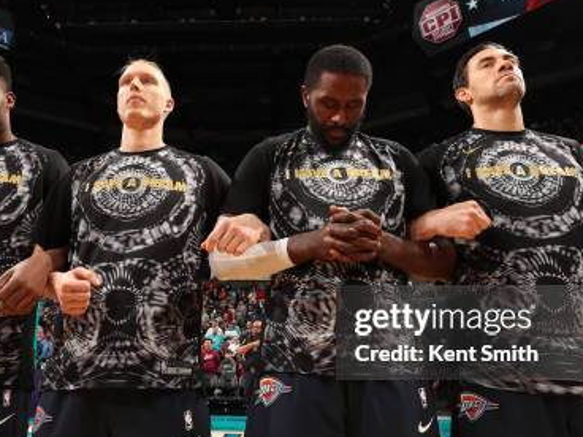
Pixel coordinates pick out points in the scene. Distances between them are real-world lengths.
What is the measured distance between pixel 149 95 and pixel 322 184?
0.81 m

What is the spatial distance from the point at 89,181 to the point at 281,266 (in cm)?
85

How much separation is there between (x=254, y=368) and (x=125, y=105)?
1136 mm

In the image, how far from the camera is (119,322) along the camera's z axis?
174 cm

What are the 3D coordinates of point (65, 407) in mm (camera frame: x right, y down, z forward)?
(-705, 591, 1631)

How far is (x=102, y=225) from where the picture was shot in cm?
187

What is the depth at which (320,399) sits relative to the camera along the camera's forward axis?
1554 mm

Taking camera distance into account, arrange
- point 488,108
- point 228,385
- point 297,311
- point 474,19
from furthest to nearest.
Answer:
point 228,385 → point 474,19 → point 488,108 → point 297,311

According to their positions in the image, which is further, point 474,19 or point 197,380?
point 474,19

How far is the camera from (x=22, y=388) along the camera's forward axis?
1.92m

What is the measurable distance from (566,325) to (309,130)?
3.50 ft

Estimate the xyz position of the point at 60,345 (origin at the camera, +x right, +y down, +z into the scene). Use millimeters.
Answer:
(-789, 437, 1788)

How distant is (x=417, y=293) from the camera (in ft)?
5.57

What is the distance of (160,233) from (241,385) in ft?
31.7

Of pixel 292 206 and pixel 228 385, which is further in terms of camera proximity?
pixel 228 385

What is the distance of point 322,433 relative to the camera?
59.7 inches

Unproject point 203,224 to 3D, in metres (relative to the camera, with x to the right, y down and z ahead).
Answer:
(-0.33, 0.02, 1.97)

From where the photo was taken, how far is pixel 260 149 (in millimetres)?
1944

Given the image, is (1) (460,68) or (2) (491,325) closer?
(2) (491,325)

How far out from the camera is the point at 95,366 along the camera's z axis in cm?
167

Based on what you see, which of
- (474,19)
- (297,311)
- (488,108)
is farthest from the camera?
(474,19)

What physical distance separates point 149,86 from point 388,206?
106 cm

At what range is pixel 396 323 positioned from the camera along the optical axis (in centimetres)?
166
